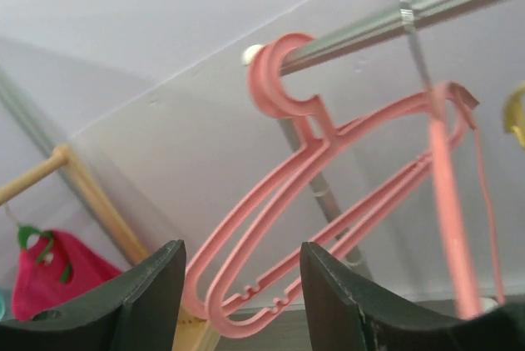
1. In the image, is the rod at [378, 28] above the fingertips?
yes
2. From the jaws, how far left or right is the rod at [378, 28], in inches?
right: 3.7 in
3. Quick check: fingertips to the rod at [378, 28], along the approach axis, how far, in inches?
6.6 in
